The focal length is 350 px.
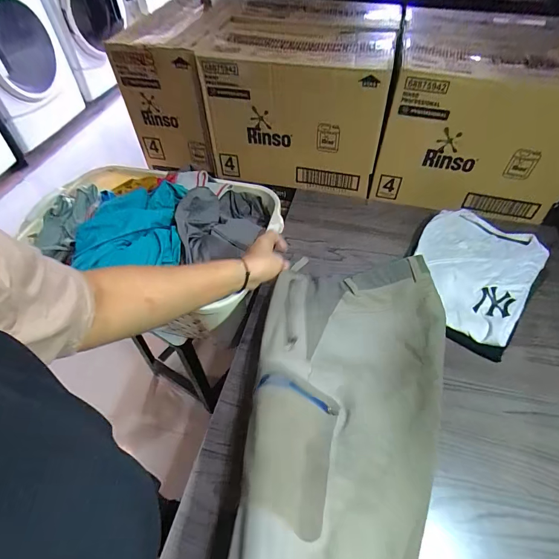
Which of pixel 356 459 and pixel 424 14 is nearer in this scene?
pixel 356 459

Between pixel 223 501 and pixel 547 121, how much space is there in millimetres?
828

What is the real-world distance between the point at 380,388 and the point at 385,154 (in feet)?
1.656

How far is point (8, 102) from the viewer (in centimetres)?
206.1

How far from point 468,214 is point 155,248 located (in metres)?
0.668

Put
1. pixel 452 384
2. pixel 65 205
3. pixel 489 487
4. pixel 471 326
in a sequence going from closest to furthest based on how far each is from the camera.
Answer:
pixel 489 487 < pixel 452 384 < pixel 471 326 < pixel 65 205

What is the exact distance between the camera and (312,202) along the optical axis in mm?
870

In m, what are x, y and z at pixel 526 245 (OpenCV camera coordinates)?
(0.501, -0.069, 0.694)

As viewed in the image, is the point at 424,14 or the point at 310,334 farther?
the point at 424,14

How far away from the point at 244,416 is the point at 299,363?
0.393 feet

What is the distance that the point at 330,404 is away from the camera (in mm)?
468

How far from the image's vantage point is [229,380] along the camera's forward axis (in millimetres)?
549

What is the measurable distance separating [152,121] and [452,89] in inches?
26.34

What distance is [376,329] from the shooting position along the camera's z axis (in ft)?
1.882

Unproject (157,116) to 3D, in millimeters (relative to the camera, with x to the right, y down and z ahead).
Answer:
(-293, -391, 854)

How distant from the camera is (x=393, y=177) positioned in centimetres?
79.1

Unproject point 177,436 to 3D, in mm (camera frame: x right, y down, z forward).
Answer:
(-370, 574, 1251)

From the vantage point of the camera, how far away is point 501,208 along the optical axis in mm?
772

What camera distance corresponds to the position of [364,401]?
0.502m

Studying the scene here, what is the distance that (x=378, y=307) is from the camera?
603 mm

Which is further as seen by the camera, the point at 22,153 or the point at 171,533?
the point at 22,153

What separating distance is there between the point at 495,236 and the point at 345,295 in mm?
372

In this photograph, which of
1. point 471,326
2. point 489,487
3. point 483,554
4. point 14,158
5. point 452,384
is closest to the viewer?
point 483,554
